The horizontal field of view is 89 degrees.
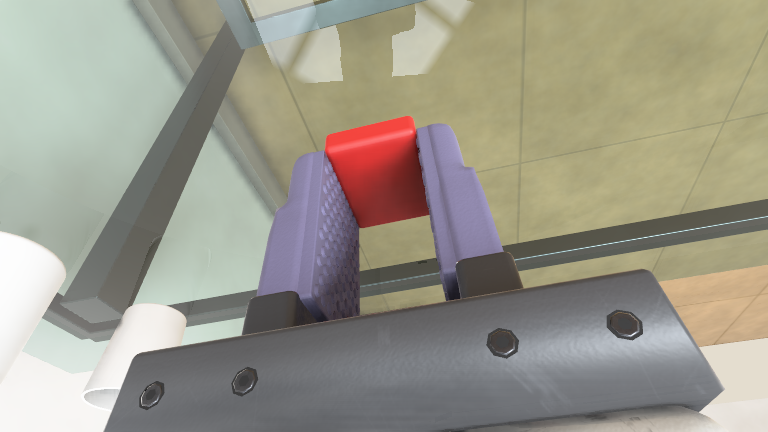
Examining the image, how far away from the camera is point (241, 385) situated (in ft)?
0.21

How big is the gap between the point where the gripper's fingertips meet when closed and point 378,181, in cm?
0.5

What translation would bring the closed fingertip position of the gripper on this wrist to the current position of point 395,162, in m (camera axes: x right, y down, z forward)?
(0.003, -0.005, -0.010)

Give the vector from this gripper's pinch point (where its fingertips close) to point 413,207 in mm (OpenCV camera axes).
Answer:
(10, 8, 4)

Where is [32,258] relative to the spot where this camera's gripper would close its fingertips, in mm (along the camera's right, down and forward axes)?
(-228, 39, 122)

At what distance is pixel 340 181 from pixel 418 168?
0.03 m

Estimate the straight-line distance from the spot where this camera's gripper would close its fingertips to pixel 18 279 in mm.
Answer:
258

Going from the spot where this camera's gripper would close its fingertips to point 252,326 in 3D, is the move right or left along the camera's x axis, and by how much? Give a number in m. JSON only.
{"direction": "left", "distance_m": 0.027}

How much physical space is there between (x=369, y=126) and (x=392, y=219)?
36 mm

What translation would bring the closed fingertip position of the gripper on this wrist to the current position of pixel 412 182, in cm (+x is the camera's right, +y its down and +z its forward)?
(0.9, 0.0, -0.4)

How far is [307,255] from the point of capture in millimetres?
92

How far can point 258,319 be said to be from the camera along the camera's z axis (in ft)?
0.26

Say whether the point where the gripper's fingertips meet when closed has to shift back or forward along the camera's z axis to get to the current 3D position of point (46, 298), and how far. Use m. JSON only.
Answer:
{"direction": "forward", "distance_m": 0.130}

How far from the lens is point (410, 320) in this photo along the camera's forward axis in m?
0.07

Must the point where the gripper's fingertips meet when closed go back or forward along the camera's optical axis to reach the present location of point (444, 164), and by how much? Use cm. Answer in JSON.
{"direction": "back", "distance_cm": 3.1}

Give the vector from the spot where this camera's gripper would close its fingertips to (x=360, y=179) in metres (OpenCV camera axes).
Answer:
(-0.008, -0.001, -0.006)

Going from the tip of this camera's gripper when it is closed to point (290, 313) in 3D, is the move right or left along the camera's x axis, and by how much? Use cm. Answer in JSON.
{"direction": "left", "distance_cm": 1.9}

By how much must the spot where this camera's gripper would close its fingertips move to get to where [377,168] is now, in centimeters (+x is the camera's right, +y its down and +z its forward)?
(-0.2, -0.4, -0.9)

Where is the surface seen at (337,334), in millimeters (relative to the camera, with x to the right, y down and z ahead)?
(-8, 21, 68)

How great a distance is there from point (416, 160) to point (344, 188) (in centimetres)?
2.5
